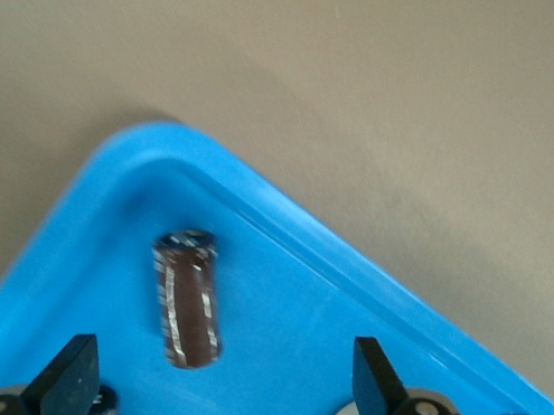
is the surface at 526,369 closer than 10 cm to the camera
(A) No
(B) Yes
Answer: A
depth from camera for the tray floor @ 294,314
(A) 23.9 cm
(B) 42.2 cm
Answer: A
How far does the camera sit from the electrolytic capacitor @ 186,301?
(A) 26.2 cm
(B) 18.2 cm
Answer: B
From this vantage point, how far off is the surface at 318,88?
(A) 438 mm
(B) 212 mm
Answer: B
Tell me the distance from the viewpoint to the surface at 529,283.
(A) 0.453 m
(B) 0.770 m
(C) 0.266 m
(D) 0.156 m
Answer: C
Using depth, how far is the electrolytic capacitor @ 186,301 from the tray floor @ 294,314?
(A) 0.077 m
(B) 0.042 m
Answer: A
